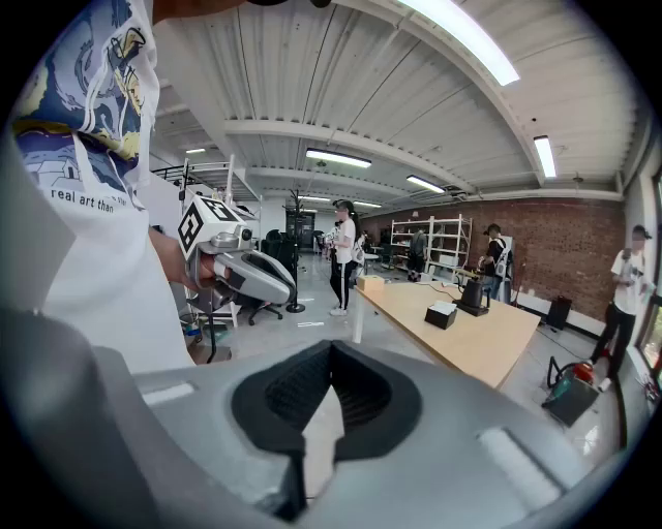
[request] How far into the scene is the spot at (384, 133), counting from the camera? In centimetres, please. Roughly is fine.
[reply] The camera is 204 centimetres from the spot at (384, 133).
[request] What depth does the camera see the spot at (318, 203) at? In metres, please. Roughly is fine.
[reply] It's about 5.22 metres away.
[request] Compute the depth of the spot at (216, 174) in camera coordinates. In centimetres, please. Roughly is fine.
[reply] Estimated at 149 centimetres.
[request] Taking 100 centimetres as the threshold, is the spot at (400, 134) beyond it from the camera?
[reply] yes
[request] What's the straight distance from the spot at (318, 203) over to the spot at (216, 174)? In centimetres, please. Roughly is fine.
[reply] approx 397 centimetres
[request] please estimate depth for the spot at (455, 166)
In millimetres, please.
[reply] Somewhere near 2525 millimetres.
